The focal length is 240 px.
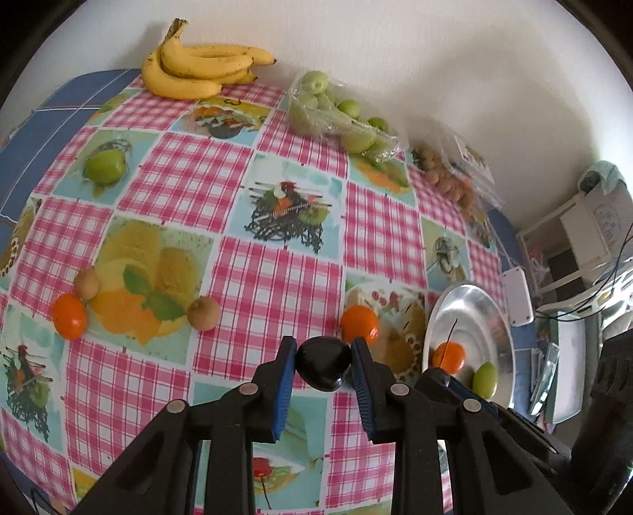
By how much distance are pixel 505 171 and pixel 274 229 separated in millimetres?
575

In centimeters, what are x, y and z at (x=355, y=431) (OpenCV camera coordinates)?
(3.3, 14.2, 19.4)

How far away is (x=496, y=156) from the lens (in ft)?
1.310

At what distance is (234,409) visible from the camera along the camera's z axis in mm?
68

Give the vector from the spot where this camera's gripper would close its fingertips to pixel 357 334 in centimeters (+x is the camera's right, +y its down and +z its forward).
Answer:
(3.1, 1.3, 7.0)

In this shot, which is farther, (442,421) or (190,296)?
(190,296)

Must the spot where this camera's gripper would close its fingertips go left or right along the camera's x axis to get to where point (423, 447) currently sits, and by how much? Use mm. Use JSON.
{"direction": "right", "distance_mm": 29}

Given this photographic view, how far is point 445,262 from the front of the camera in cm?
32.7

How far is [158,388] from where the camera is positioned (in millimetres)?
145

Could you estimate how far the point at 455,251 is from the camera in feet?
1.139

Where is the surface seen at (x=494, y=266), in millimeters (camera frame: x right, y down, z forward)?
(347, -24, 398)

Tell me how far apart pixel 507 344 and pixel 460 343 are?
0.362ft

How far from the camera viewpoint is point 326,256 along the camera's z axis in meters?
0.247

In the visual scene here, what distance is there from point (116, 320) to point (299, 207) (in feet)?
0.701

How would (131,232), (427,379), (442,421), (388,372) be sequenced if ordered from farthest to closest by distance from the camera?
(131,232), (427,379), (388,372), (442,421)

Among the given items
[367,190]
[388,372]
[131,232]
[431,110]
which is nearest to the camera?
[388,372]

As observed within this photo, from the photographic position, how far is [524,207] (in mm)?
500

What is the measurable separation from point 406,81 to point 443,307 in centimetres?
39.0

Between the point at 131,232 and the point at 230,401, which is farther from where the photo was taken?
the point at 131,232

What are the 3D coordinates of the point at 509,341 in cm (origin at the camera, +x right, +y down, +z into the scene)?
(30.4, 10.1, 29.5)

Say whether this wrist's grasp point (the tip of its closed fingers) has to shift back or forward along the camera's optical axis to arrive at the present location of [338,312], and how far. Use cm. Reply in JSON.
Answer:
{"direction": "forward", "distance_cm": 10.0}

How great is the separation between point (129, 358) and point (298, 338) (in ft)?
0.487

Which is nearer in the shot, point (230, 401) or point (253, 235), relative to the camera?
point (230, 401)

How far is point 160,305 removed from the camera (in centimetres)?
16.8

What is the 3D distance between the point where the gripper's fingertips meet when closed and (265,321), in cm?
8.5

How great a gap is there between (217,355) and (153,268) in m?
0.093

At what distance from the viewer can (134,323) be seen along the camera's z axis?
0.153 metres
